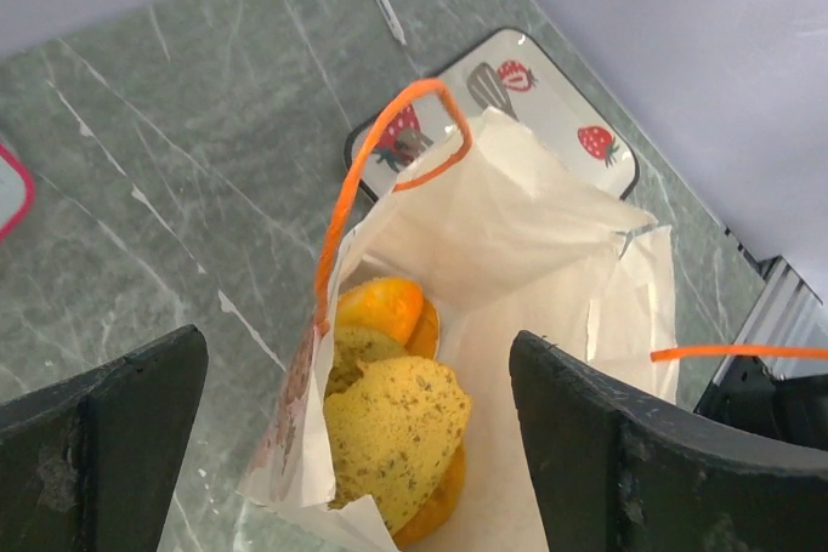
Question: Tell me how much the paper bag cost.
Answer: Can't tell from the photo.

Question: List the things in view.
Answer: Paper bag with orange handles, yellow and orange bread-like items, strawberry-patterned tray, part of a red-edged item, gripper fingers, grey marbled surface.

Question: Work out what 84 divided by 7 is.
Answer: 12

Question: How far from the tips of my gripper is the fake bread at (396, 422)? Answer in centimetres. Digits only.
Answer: 17.3

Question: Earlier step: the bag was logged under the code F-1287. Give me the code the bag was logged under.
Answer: The bag was logged under the code F-1287.

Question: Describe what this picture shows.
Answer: Two dark gripper fingers are positioned over an open paper bag with orange handles holding yellow and orange bread-like items, on a grey marbled surface near a strawberry-patterned tray.

